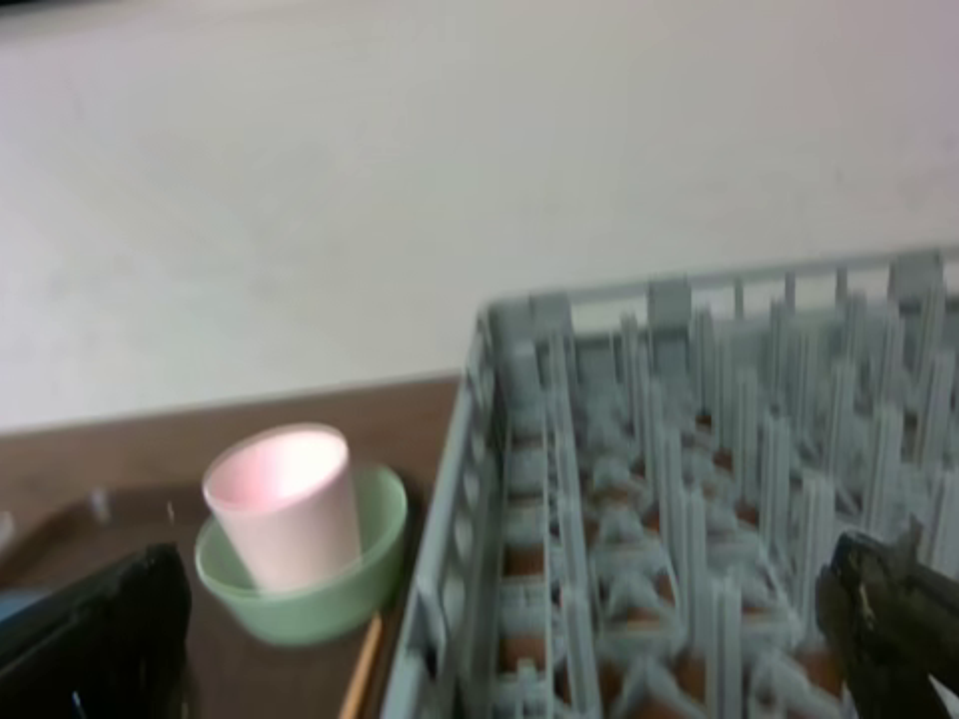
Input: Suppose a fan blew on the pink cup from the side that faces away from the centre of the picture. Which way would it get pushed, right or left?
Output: right
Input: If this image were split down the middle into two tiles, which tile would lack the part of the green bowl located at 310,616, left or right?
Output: right
